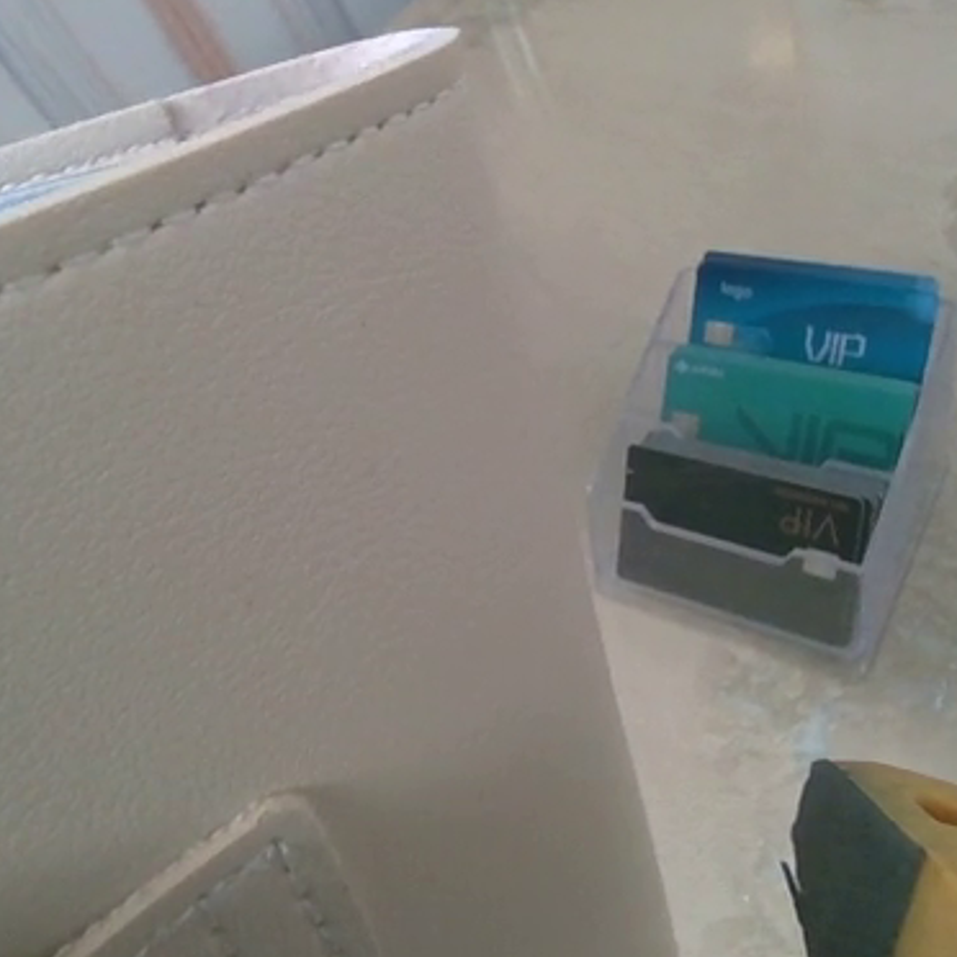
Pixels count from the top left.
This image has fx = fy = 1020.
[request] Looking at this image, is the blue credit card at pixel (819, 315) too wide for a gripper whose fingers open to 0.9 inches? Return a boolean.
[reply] true
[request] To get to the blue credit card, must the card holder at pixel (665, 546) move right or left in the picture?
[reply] right
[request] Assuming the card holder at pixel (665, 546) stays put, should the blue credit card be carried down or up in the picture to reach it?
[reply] down
